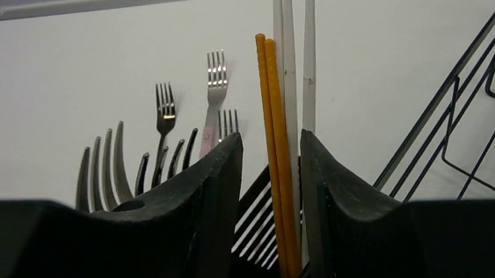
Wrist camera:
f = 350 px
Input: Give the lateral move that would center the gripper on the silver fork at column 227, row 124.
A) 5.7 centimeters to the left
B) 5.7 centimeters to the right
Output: A) 5.7 centimeters to the left
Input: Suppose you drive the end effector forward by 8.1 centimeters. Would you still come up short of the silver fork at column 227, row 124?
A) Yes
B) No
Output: A) Yes
